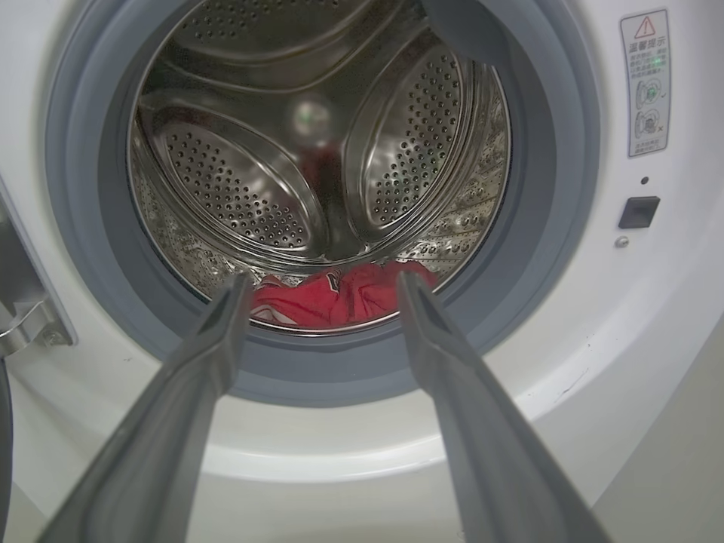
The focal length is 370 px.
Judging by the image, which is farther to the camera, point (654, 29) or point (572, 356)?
point (572, 356)

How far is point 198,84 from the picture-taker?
0.502 metres

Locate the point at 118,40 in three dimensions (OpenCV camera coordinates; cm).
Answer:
(-12.0, -11.4, 16.8)

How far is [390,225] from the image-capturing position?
688 millimetres

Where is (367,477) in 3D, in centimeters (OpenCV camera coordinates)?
(0.5, 20.1, 36.6)

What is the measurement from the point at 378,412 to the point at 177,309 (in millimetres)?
202

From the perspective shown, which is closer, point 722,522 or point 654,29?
point 654,29

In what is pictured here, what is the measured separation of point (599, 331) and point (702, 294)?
73 mm

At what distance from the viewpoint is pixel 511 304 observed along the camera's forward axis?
29.4cm

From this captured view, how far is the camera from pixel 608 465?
421 mm

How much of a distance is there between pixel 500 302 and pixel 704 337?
0.178m

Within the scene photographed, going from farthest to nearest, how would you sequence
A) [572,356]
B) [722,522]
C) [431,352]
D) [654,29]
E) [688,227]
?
1. [722,522]
2. [572,356]
3. [688,227]
4. [654,29]
5. [431,352]

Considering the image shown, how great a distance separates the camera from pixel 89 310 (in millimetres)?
250

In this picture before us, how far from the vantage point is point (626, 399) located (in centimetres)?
34.9

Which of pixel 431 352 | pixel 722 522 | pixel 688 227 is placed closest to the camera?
pixel 431 352

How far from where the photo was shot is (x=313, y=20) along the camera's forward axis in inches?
18.96

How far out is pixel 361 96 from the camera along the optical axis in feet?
1.833

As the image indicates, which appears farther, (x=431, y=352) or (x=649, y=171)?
(x=649, y=171)

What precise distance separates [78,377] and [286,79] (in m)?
0.449

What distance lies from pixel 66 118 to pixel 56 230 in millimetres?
74

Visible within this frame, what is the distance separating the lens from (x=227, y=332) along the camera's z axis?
3.33 inches

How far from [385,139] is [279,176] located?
183mm

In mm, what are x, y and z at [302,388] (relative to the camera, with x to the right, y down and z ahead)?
(-52, 102, 321)
